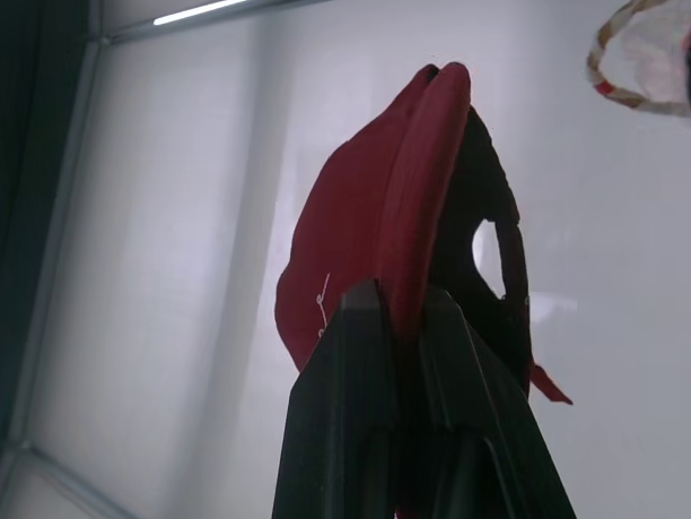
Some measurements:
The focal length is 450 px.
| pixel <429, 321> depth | 0.075 m |
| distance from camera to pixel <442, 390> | 0.065 m |
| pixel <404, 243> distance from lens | 0.082 m |
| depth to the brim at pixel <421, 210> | 0.081 m |
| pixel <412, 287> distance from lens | 0.078 m |
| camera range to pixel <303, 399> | 0.067 m |
